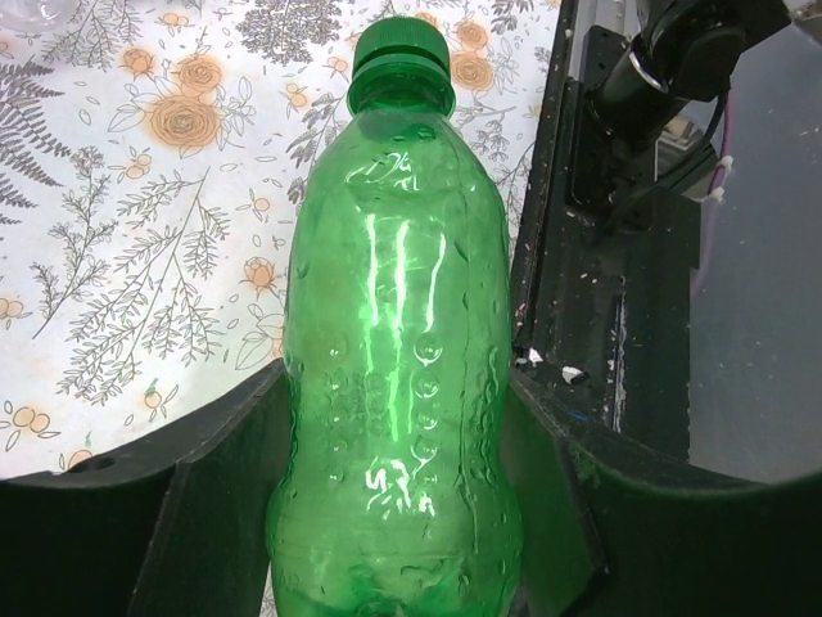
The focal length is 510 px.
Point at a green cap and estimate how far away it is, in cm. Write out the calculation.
Pixel: (406, 45)
Edge pixels: (353, 64), (448, 66)
Size in pixels = √((448 − 353)² + (66 − 64)²) = 95 px
Real size ≈ 2.8 cm
Depth = focal length × real size / size in pixels = 510 × 2.8 / 95 = 15.0 cm
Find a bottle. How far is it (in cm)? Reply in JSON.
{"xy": [394, 514], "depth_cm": 9.5}
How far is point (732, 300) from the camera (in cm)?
38.1
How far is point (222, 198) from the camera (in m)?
0.310
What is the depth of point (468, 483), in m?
0.100
